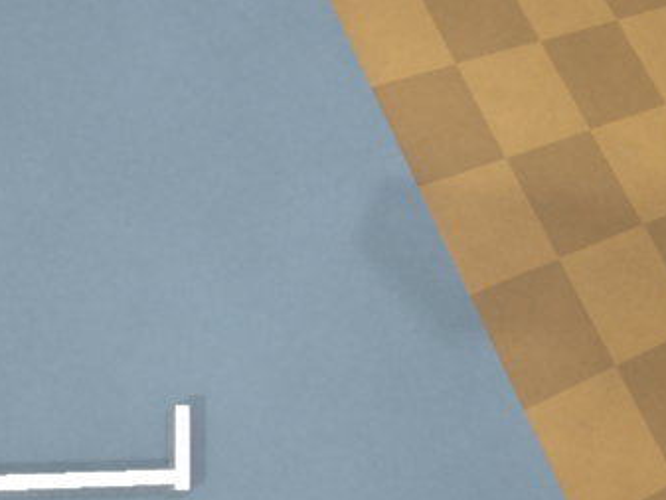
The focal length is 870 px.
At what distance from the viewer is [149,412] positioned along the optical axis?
0.218 meters

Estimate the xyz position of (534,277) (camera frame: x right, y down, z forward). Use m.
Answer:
(0.062, 0.008, 0.266)

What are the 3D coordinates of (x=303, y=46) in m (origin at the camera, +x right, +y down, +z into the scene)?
(-0.009, -0.064, 0.269)

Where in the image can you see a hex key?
[99, 477]

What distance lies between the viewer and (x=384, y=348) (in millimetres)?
242

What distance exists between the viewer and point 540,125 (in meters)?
0.287

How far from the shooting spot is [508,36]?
296mm

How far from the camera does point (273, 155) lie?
9.96 inches

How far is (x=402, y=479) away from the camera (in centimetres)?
23.1

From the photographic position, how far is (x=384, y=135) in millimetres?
266

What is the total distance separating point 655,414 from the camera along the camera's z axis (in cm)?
26.1
